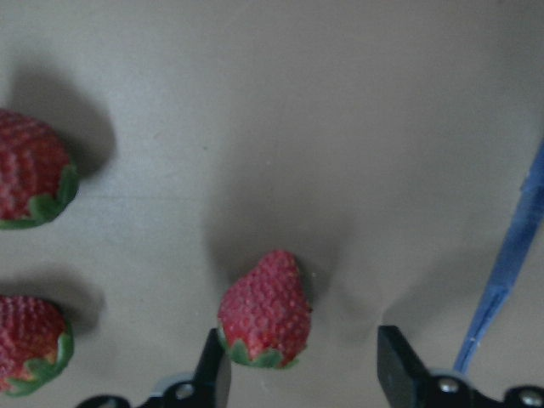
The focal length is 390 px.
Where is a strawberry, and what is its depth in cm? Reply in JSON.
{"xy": [263, 316], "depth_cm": 11.6}
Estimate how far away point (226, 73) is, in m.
0.109
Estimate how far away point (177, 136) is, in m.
0.117
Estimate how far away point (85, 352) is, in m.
0.159
